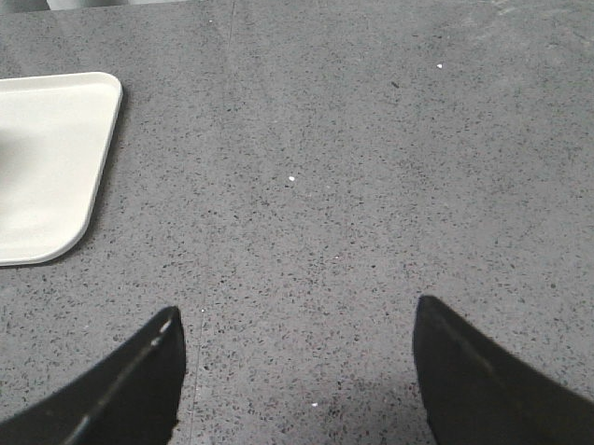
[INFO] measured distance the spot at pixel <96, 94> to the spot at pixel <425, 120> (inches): 12.6
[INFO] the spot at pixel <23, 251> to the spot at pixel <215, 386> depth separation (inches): 2.5
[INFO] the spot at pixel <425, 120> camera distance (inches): 16.3
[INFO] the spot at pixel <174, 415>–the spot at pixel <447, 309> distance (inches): 2.6
